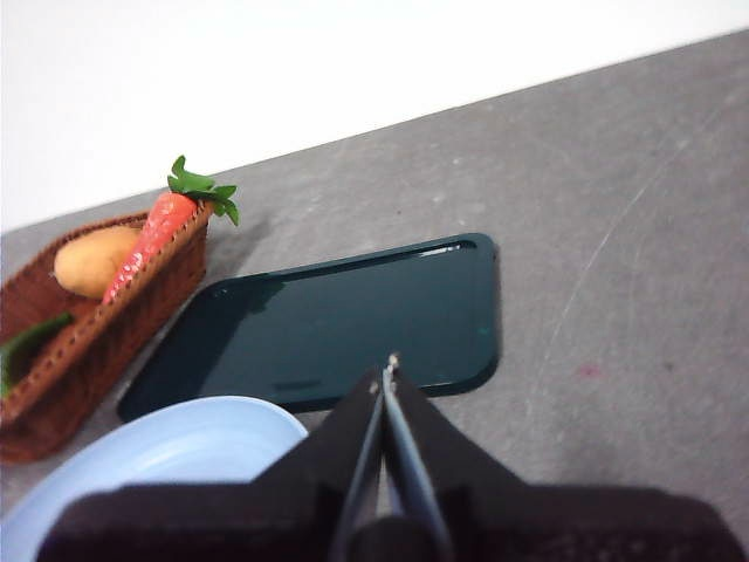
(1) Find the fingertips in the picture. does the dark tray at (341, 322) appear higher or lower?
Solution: higher
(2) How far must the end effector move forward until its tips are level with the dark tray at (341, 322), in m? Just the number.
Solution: 0.237
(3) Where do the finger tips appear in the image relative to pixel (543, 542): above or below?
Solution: above
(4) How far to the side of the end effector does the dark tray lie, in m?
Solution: 0.031 to the left
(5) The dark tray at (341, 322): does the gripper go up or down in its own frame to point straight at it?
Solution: down
